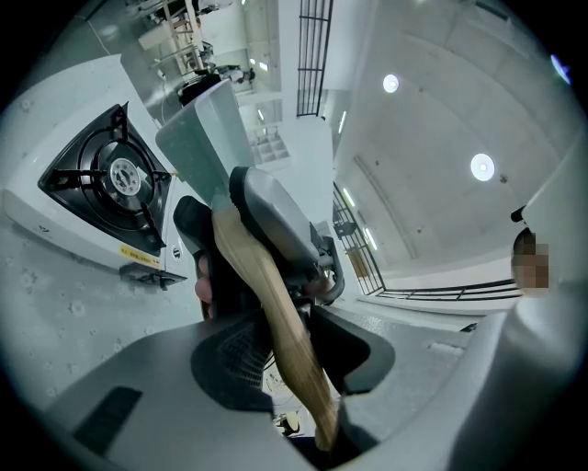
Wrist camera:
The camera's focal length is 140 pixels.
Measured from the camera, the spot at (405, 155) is 3.14 meters away.
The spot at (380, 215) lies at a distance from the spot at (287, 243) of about 6.12 meters.
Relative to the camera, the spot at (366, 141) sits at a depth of 4.13 meters.
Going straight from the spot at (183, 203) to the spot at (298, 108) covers 5.17 meters.
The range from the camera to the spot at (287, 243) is 0.10 meters.
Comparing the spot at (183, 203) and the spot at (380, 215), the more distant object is the spot at (380, 215).
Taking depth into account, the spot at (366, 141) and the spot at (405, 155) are 1.59 meters apart.
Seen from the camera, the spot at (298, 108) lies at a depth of 3.42 meters.
